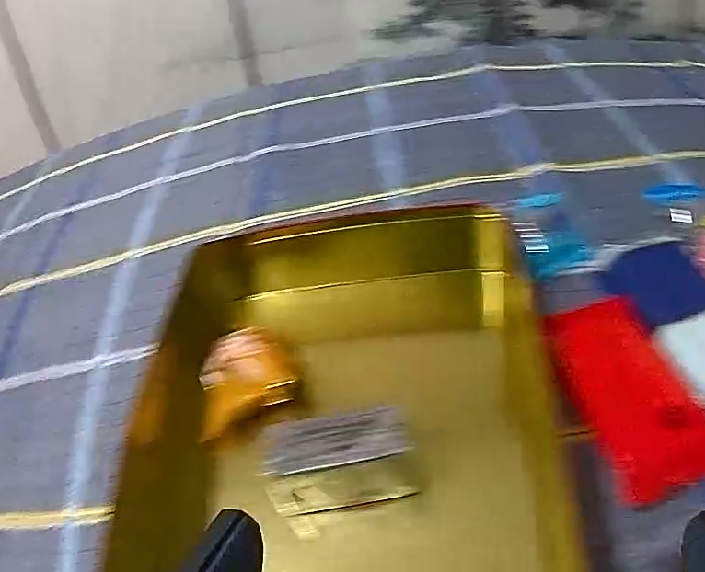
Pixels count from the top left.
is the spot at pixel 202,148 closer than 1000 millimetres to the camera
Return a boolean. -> True
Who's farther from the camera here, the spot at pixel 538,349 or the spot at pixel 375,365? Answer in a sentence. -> Measured from the camera, the farther of the spot at pixel 538,349 and the spot at pixel 375,365 is the spot at pixel 375,365.
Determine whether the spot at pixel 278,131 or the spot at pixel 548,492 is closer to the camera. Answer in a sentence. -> For the spot at pixel 278,131 versus the spot at pixel 548,492, closer to the camera is the spot at pixel 548,492.
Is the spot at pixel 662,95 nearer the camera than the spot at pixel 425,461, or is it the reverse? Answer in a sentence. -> When the spot at pixel 662,95 and the spot at pixel 425,461 are compared by distance to the camera, the closer is the spot at pixel 425,461.
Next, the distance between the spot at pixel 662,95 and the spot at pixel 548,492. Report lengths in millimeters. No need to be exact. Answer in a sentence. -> A string stretched from the spot at pixel 662,95 to the spot at pixel 548,492 would measure 442 millimetres.
